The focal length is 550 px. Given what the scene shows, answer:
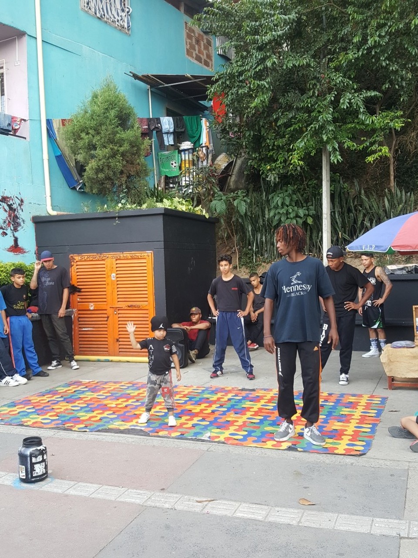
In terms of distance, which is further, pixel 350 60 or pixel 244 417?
pixel 350 60

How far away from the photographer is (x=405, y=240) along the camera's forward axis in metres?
6.41

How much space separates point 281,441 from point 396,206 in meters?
8.34

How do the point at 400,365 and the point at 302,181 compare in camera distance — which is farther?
the point at 302,181

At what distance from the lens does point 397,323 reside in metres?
9.70

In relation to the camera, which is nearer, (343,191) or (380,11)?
(380,11)

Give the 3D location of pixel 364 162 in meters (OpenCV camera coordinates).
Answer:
(3.88, -2.91, 13.65)

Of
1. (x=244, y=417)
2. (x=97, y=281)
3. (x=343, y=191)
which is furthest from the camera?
(x=343, y=191)

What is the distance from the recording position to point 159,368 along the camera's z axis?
572 cm

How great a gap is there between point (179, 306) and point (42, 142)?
412 cm

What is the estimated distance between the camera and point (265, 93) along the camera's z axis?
10797mm

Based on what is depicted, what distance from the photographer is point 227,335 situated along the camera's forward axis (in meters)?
8.13

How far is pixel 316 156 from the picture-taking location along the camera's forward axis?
12.7m

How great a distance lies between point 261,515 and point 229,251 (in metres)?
10.2

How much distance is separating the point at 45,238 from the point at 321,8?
6.95 m

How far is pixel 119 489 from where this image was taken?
4.15 metres

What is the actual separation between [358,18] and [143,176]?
4.96 m

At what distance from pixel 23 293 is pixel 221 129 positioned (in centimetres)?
666

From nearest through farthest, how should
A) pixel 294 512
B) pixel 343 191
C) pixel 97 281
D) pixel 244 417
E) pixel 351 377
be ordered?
pixel 294 512
pixel 244 417
pixel 351 377
pixel 97 281
pixel 343 191

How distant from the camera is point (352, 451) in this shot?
479cm

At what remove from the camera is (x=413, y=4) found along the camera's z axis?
392 inches

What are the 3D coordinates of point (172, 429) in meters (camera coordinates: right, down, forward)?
(-0.37, 1.54, 5.61)

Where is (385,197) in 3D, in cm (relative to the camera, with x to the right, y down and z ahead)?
(392, -182, 1216)
